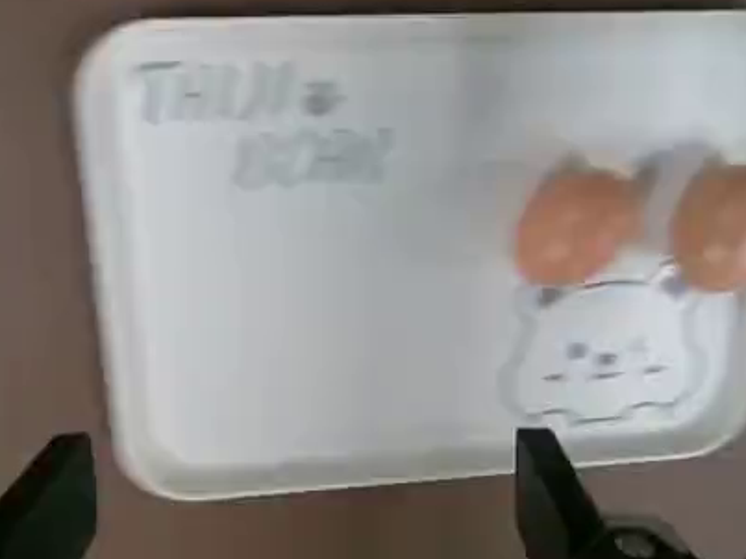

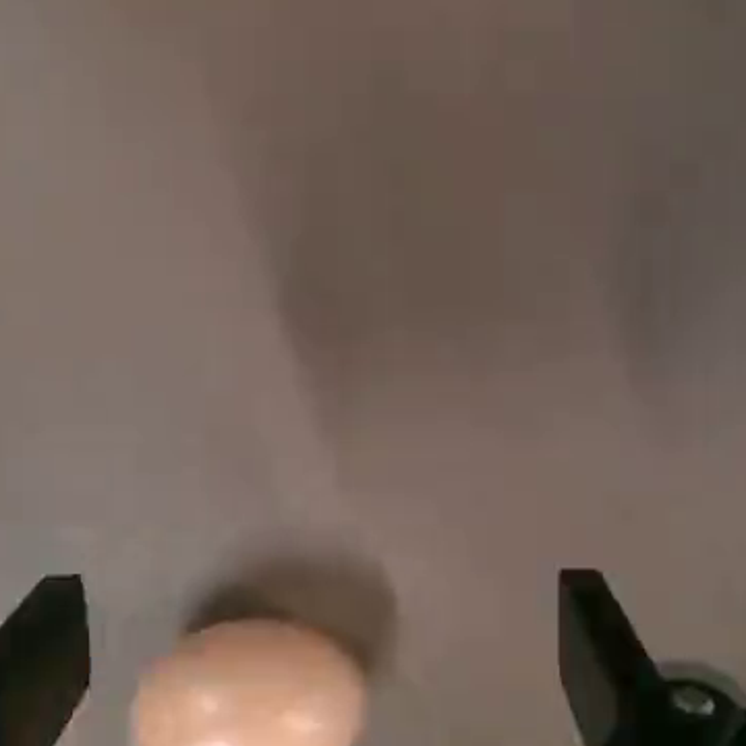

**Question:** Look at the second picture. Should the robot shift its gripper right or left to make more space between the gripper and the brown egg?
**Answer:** right

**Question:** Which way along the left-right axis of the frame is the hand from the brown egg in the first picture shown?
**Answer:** left

